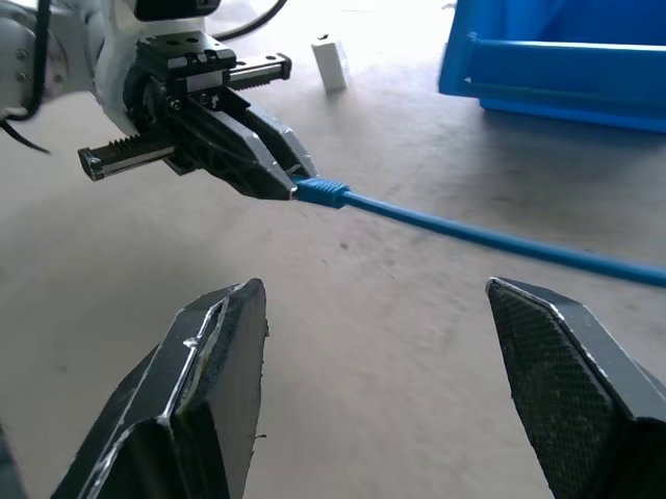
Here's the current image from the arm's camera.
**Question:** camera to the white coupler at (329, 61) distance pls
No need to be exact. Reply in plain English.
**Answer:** The white coupler at (329, 61) sits 30 cm from the camera.

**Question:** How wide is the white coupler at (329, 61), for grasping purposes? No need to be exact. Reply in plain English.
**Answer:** A grasp on the white coupler at (329, 61) requires a jaw opening of about 2 cm.

